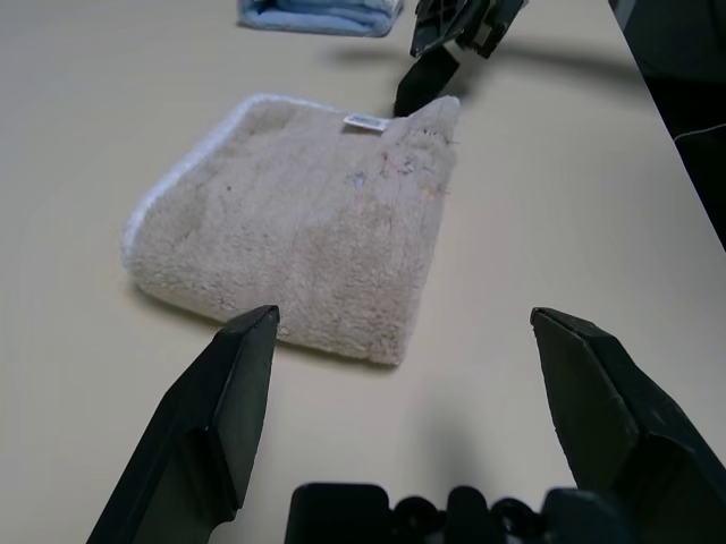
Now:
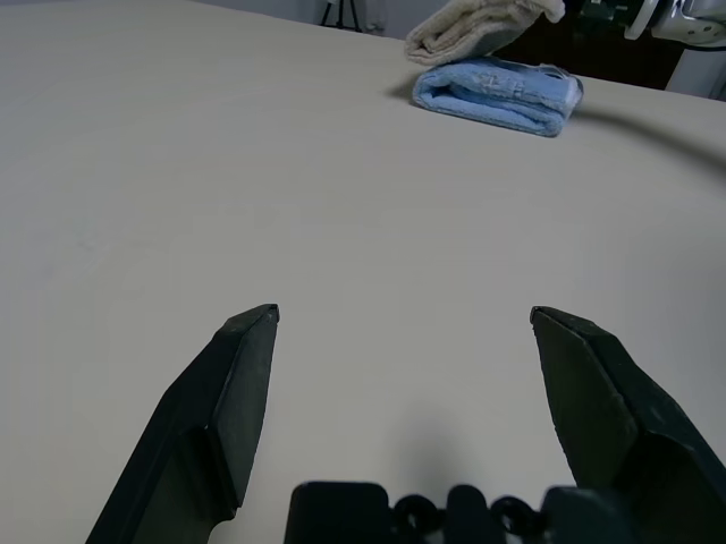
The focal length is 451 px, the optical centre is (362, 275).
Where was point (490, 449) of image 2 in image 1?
[347, 398]
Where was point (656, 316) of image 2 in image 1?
[495, 214]
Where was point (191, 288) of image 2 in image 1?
out of view
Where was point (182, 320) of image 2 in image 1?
out of view
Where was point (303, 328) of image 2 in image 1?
[136, 324]
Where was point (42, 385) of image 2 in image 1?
out of view
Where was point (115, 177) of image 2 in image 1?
out of view
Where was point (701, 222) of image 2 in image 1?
[532, 105]
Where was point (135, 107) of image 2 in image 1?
out of view
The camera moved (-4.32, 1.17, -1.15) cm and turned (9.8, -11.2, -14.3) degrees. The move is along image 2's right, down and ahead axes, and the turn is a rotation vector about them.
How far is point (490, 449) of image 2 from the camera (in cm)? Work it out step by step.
Match in image 1: (347, 398)
Lens distortion: small
Corrected for the turn = (347, 398) rotated by (-9.8, 11.2, 14.3) degrees = (395, 489)
Shift in x = 395 - 490 = -95 px
Pixels from centre = 395 - 362 = 33 px
Depth = (focal length × move right - pixels from centre × move ahead) / shift = (451 × (-4.32) - 33 × (-1.15)) / (-95) = (-1948.32 - (-37.95)) / (-95) = -1910.37 / (-95) = 20.1 cm
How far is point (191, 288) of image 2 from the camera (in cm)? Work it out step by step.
Match in image 1: out of view, so can't triangulate
Depth ≈ 26.7 cm
